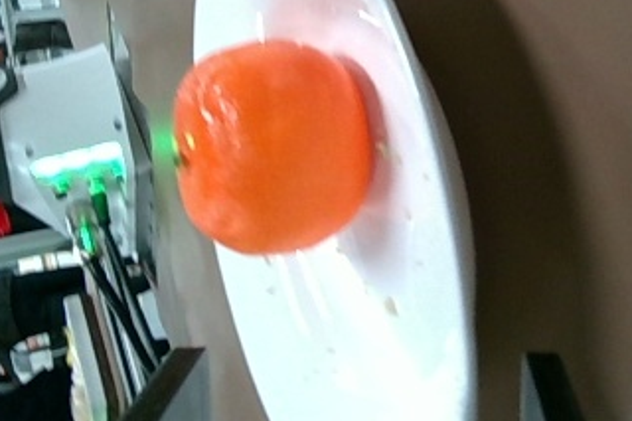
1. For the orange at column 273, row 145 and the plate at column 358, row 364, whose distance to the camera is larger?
The farther one is the plate.
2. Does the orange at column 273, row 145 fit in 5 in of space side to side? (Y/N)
Y.
